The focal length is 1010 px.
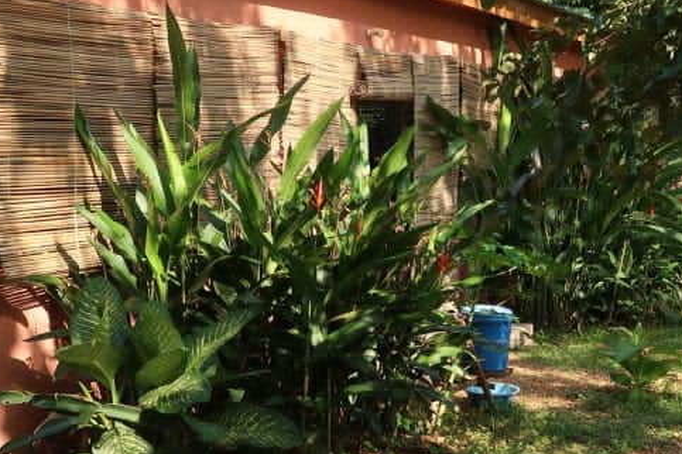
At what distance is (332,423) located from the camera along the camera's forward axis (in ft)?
16.9

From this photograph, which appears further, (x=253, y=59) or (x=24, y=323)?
(x=253, y=59)

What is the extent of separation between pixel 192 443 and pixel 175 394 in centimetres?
59

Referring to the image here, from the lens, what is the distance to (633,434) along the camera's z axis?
18.5ft

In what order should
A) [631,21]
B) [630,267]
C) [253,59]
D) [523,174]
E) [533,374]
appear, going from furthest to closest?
1. [630,267]
2. [533,374]
3. [253,59]
4. [631,21]
5. [523,174]

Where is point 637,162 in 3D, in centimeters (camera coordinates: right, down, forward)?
(85, -18, 283)

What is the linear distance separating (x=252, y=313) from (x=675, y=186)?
684cm

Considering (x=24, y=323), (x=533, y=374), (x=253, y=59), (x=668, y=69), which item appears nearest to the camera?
(x=668, y=69)

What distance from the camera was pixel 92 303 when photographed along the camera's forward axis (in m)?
4.29

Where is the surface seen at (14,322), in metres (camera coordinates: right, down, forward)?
(-1.54, 0.44, 4.91)

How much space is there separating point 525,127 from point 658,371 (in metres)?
4.27

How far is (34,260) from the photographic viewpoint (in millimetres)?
4738

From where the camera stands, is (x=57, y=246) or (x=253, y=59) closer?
(x=57, y=246)

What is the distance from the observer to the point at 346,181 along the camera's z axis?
541cm

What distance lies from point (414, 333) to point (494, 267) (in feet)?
1.92

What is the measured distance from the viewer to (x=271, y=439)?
4271 millimetres

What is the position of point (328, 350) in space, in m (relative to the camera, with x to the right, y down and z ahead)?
(-0.05, 0.57, 4.72)

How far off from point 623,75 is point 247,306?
2.51 meters

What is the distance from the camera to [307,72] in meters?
6.79

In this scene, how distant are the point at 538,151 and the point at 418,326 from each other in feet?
9.90

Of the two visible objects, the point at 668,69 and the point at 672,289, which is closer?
the point at 668,69

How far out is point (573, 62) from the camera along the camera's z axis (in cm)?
1154

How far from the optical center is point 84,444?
16.4 feet
